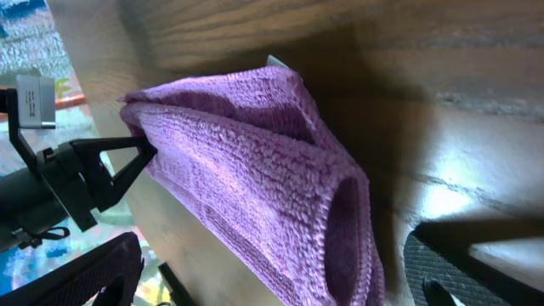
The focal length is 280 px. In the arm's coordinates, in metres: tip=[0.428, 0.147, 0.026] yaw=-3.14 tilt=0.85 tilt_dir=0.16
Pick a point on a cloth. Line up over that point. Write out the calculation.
Cloth: pixel (252, 162)
Where the gripper would land: (280, 244)
Offset right in the image: about -0.021 m
Offset up in the image: about 0.022 m
Image right, in the arm's axes = (cos(yaw), sin(yaw)) = (cos(-3.14), sin(-3.14)) = (-1.000, -0.002)
Image up, in the arm's axes = (-sin(yaw), cos(yaw)) = (0.002, -1.000)
Move = offset right * image right + offset up * image up = -0.021 * (-1.000, -0.002) + 0.022 * (0.002, -1.000) = (0.021, -0.022) m
New position = tip + move = (0.428, 0.147) + (0.021, -0.022) = (0.449, 0.125) m
Length of the move = sqrt(0.021^2 + (-0.022)^2) = 0.030 m
Lined up already (within 0.02 m)? 0.030 >= 0.02, so no
